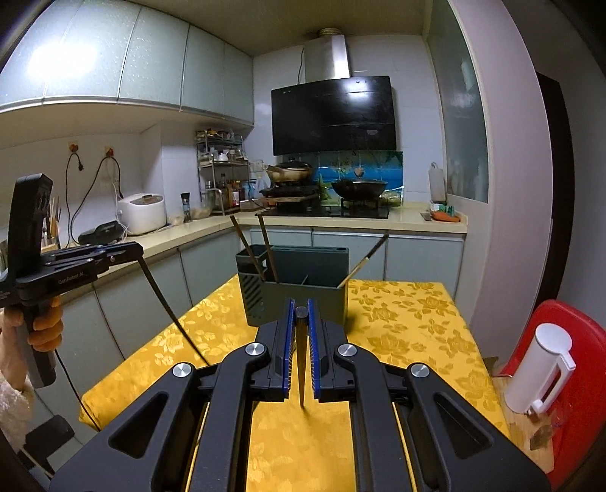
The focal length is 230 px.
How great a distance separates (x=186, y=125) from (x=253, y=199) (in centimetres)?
70.7

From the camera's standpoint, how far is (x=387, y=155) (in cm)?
138.2

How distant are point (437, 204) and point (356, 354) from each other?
4.735 feet

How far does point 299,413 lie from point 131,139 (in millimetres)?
1682

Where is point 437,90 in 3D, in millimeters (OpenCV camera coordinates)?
(909, -1053, 1085)

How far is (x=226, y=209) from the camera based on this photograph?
1447 millimetres

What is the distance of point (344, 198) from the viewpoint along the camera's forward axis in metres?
1.310

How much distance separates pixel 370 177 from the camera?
1466 mm

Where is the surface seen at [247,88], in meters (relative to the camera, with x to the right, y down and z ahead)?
(-0.422, -1.263, 1.492)

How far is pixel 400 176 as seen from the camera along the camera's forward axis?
138.7cm

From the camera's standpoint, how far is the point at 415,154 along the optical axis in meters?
1.305

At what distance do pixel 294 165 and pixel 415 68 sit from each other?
3.731 ft

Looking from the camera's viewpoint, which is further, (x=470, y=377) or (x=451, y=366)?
(x=451, y=366)

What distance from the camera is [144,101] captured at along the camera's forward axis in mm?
765

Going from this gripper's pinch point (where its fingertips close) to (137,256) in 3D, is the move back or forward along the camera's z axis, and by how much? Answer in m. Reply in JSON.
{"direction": "forward", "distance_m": 0.071}

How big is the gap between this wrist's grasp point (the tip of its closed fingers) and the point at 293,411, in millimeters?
231

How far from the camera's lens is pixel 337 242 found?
3.624 feet

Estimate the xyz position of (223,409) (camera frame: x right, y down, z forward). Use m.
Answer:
(-0.021, 0.042, 0.048)

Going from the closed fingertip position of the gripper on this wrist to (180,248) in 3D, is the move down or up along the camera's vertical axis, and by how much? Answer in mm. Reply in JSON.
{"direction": "up", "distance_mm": 40}

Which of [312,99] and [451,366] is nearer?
[451,366]

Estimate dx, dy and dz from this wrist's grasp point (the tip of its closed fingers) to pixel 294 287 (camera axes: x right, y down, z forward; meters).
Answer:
(-0.013, 0.032, 0.282)

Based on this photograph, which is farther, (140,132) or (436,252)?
(140,132)

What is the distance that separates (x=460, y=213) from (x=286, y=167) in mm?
972

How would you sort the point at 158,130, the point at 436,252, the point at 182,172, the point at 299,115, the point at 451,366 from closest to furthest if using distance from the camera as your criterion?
the point at 451,366 → the point at 436,252 → the point at 158,130 → the point at 182,172 → the point at 299,115

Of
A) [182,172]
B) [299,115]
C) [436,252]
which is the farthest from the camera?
[299,115]

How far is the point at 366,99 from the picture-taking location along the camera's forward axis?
120.4 cm

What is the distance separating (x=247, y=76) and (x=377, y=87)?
3.376ft
